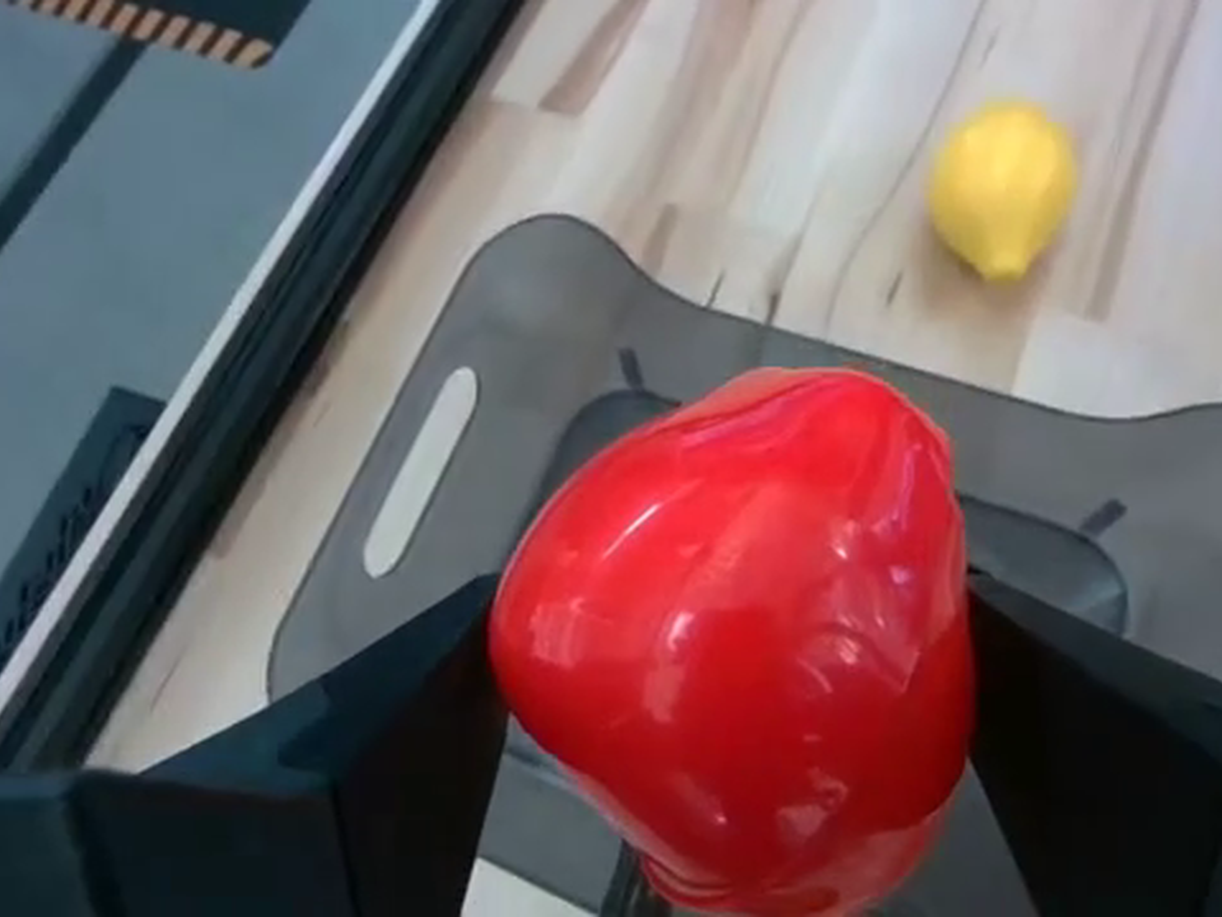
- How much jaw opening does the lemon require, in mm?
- 42 mm
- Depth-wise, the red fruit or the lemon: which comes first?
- the red fruit
